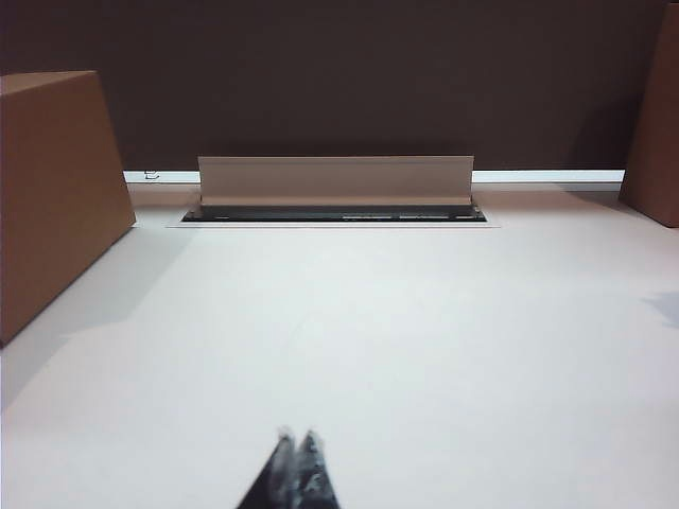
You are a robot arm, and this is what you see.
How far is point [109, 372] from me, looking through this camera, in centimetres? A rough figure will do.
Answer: 35 centimetres
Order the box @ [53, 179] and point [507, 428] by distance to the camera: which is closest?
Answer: Point [507, 428]
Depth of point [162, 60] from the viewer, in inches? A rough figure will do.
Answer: 25 inches
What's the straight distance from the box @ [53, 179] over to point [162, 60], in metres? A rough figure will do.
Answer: 0.27 metres
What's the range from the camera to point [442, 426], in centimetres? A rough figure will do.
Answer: 30 centimetres
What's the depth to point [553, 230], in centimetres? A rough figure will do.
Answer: 57 centimetres
